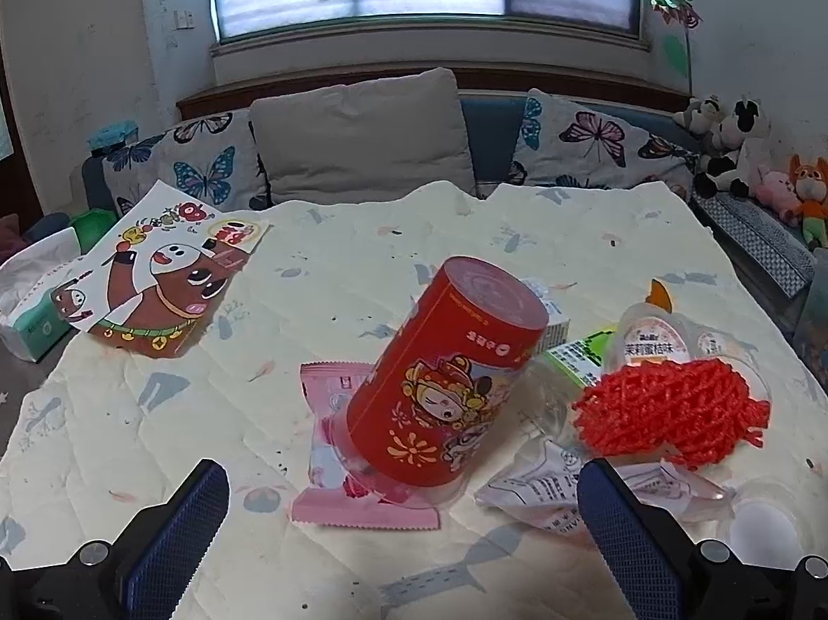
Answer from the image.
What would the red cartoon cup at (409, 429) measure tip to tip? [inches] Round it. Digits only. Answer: 5
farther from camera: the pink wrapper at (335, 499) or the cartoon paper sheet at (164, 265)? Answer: cartoon paper sheet
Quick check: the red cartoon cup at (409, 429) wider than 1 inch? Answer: Yes
